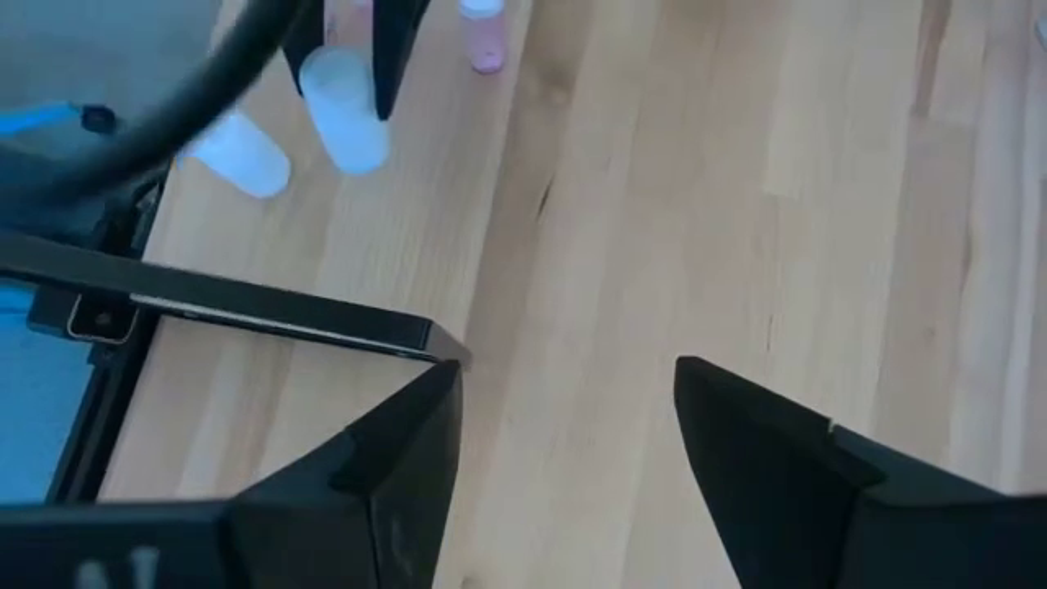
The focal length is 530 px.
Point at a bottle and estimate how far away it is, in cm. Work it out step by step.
Pixel: (234, 148)
Edges: (228, 180), (261, 131)
Size in the image = sqrt((261 - 228)^2 + (180 - 131)^2) = 59 px
Actual size: about 3.2 cm
Depth = focal length * actual size / size in the image = 530 * 3.2 / 59 = 28.7 cm
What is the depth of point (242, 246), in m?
0.31
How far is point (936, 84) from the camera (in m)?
0.38
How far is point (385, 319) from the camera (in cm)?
16.9
